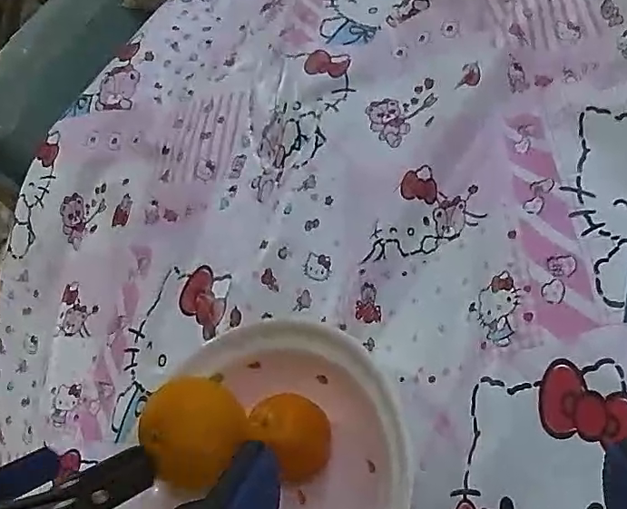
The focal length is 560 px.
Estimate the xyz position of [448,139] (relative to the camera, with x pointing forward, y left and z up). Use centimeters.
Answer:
(32.7, -7.9, 7.0)

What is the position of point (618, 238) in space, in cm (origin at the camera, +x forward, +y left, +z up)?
(23.1, -13.9, 1.0)

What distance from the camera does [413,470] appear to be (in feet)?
0.768

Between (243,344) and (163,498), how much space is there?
0.107 meters

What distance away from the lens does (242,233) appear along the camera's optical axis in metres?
0.403

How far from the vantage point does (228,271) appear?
386mm

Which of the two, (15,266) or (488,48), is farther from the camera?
(15,266)

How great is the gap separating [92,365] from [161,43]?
1.159 ft

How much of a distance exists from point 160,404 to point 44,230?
0.296 meters

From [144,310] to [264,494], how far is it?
0.332 meters

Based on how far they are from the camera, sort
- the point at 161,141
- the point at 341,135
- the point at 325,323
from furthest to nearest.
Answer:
the point at 161,141
the point at 341,135
the point at 325,323

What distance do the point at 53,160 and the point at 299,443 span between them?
0.407 m

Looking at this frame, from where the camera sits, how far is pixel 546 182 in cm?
27.5

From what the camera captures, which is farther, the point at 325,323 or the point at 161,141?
the point at 161,141

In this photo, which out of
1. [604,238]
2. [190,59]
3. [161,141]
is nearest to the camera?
[604,238]

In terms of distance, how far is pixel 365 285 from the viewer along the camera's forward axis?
0.307m

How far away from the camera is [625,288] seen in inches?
8.46

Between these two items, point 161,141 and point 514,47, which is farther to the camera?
point 161,141

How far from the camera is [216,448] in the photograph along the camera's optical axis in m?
0.274

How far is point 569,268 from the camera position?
0.778ft

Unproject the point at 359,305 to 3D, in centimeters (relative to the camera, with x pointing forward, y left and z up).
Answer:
(30.3, -2.5, -2.7)

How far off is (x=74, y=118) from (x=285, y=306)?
1.142 ft

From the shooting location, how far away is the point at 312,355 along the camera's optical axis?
294 millimetres
